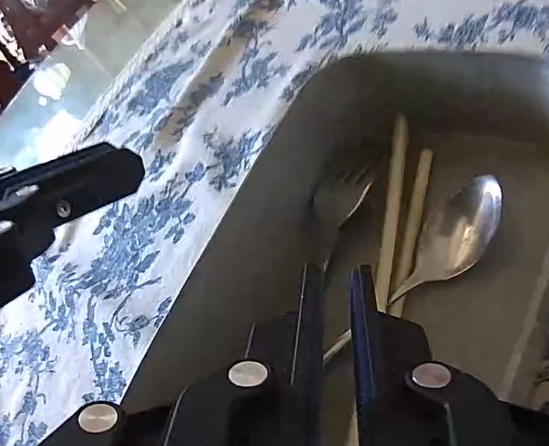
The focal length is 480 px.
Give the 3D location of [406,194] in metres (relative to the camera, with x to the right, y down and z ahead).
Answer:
(0.060, -0.012, 0.213)

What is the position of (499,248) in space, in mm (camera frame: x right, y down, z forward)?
(89, 12, 178)

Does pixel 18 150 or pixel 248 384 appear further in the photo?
pixel 18 150

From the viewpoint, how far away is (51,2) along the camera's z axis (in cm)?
154.3

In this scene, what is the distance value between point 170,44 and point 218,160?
221 mm

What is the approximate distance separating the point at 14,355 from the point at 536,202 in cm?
35.6

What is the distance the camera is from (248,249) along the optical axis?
20.0 cm

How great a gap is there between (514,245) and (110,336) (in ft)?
0.730

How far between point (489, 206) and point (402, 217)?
0.050m

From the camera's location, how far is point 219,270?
0.191m

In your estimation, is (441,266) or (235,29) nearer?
(441,266)

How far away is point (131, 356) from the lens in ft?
0.830

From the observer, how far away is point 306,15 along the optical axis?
0.354 meters

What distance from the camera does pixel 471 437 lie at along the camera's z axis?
6.4cm

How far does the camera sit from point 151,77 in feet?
1.424

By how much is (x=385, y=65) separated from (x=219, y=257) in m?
0.110

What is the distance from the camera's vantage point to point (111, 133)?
41.8cm

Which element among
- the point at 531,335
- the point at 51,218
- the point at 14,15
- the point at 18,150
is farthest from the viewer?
the point at 14,15

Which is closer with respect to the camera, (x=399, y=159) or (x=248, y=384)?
(x=248, y=384)

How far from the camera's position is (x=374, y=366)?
8.7 cm

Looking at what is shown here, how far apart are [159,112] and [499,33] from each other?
27.1cm

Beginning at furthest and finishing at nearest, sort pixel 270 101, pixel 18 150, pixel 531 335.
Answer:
1. pixel 18 150
2. pixel 270 101
3. pixel 531 335

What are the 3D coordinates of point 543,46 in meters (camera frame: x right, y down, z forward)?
(0.145, -0.093, 0.217)
